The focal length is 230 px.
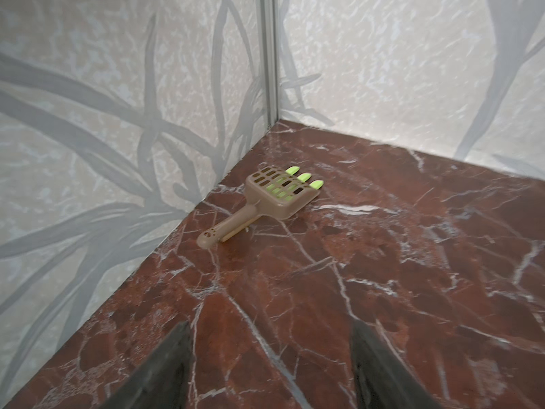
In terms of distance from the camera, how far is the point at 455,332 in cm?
23.7

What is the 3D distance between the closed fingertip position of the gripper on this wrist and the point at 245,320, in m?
0.176

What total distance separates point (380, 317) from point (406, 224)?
137 millimetres

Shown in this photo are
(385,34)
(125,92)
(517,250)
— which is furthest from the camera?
(385,34)

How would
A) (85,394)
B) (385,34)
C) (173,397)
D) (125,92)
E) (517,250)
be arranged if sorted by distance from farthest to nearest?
1. (385,34)
2. (517,250)
3. (125,92)
4. (85,394)
5. (173,397)

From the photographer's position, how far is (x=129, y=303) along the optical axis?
272mm

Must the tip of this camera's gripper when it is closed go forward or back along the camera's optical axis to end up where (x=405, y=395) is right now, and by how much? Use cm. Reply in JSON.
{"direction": "back", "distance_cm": 3.6}

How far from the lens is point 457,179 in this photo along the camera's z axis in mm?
379

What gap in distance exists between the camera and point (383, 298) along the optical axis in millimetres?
262

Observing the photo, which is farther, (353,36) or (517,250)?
(353,36)

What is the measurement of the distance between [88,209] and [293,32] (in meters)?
0.440

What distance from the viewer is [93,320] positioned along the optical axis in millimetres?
261

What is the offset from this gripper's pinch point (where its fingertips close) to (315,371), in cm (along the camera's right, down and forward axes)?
(4.2, 10.0, 12.6)

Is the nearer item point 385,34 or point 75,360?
point 75,360

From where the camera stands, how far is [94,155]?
26.1 cm

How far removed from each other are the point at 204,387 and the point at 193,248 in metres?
0.151

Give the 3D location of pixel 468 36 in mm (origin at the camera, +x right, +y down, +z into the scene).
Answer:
(288, -230, 336)

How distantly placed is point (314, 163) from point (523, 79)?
31.9 cm

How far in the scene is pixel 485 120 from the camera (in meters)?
0.386

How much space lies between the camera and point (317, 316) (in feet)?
0.831

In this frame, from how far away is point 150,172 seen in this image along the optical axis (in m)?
0.331

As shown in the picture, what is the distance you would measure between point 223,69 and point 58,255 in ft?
1.135

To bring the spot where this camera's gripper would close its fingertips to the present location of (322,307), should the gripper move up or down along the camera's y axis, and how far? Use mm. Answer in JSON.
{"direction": "down", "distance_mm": 58}

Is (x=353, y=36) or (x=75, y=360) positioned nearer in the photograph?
(x=75, y=360)

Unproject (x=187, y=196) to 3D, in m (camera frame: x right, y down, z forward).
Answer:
(-0.152, -0.013, 0.410)

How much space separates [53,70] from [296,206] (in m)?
0.288

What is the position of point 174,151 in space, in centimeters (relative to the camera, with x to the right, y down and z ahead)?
(-15.4, -7.7, 35.8)
